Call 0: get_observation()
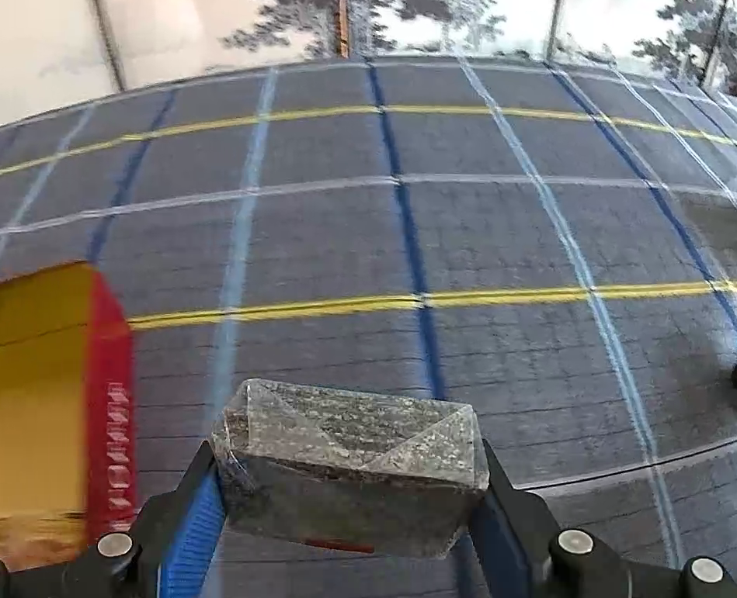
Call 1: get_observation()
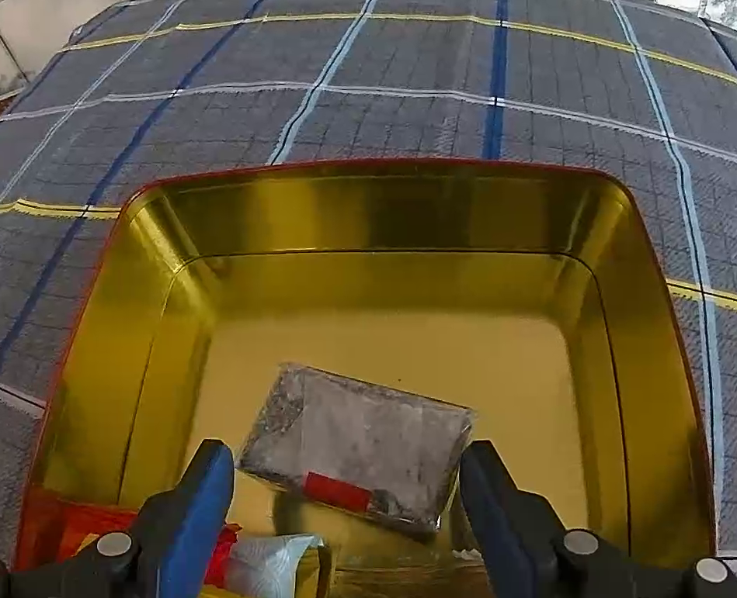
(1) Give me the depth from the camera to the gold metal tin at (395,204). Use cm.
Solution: The gold metal tin at (395,204) has a depth from the camera of 16.4 cm.
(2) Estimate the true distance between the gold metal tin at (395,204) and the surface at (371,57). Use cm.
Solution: Between the gold metal tin at (395,204) and the surface at (371,57), the distance is 16.7 cm.
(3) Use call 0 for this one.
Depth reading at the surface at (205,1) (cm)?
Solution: The distance between the lens and the surface at (205,1) is 76.0 cm.
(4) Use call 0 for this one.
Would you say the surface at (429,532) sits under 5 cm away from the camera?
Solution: nope
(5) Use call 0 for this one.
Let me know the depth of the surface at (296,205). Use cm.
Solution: The distance from the camera to the surface at (296,205) comes out to 30.7 cm.
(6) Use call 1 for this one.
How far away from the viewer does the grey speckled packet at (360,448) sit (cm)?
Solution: The distance from the camera to the grey speckled packet at (360,448) comes out to 12.2 cm.
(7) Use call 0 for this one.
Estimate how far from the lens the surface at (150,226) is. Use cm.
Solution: From the lens, the surface at (150,226) is about 29.7 cm away.
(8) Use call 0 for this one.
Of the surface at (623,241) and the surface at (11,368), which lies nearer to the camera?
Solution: Checking the surface at (623,241) against the surface at (11,368), the one with less depth is the surface at (11,368).
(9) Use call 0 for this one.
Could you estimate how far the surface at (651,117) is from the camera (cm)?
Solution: The range from the camera to the surface at (651,117) is 42.1 cm.
